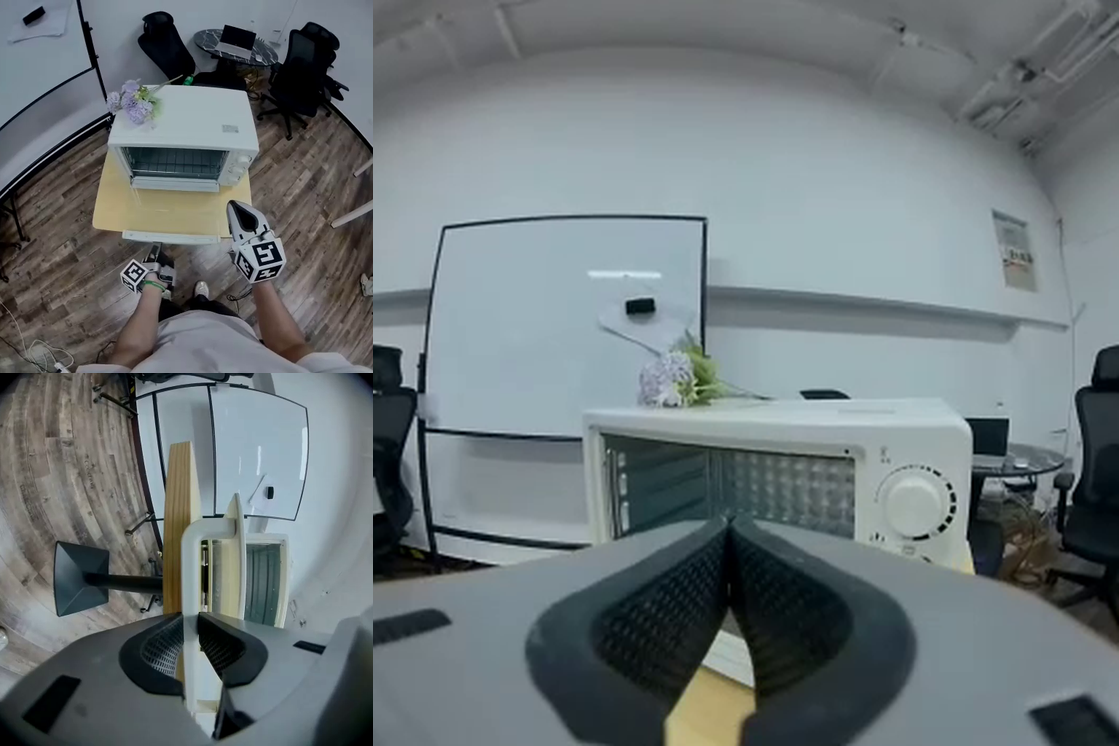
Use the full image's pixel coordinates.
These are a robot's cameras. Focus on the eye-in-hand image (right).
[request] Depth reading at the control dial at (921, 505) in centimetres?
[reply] 18 cm
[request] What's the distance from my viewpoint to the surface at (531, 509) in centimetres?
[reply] 125 cm
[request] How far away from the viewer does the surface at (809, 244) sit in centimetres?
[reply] 143 cm
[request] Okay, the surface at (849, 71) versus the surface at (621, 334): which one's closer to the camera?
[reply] the surface at (621, 334)
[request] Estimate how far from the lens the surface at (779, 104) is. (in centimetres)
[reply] 144 cm
